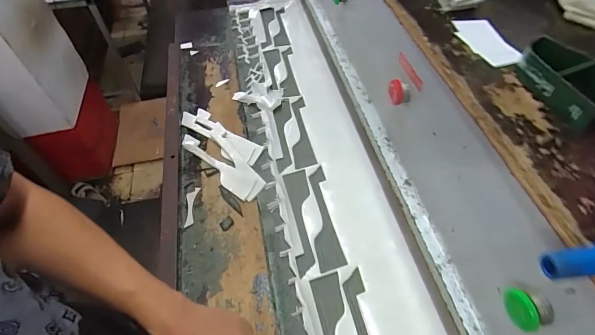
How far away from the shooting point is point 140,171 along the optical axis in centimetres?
205.9

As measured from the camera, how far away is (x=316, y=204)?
64.5cm

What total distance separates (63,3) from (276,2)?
5.275 ft

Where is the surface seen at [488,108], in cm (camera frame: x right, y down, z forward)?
(19.8, -6.1, 35.2)

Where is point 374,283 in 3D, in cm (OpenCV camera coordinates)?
(12.4, 18.7, 54.7)

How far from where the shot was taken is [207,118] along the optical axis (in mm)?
802

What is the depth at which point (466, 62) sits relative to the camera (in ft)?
1.305

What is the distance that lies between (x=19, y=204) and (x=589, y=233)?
549 mm

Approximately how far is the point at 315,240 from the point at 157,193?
161.1 cm

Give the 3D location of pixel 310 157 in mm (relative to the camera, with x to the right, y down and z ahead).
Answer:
(28, -21, 708)

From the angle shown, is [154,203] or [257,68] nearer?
[257,68]

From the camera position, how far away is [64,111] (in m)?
1.622

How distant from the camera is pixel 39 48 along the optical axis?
154.4 cm

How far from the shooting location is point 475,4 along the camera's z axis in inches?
18.48

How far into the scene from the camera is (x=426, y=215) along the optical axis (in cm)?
51.6

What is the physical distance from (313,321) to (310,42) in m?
0.813

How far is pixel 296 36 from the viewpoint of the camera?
1069 millimetres

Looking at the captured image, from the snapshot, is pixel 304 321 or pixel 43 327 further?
pixel 304 321

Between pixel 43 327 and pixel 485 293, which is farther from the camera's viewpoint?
pixel 485 293

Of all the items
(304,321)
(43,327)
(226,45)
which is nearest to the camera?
(43,327)

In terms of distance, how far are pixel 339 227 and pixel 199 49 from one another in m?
0.697

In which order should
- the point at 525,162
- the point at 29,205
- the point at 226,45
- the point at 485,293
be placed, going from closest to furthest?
the point at 525,162 → the point at 29,205 → the point at 485,293 → the point at 226,45

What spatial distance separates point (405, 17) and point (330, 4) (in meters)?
0.667
